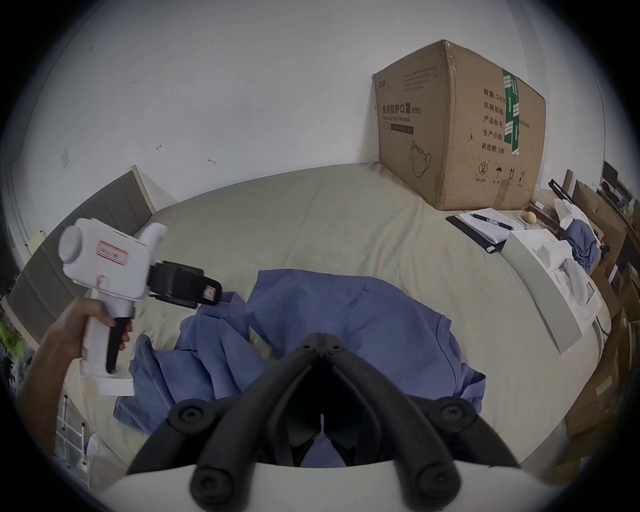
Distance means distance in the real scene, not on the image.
Straight-line distance, the spot at (166, 175) to the spot at (285, 99): 85.3 centimeters.
In the real scene, the spot at (283, 251) and the spot at (275, 378) are separated by 35.1 centimeters, point to point.
Along the camera's viewing axis, the spot at (286, 260) is 38.0 centimeters out.
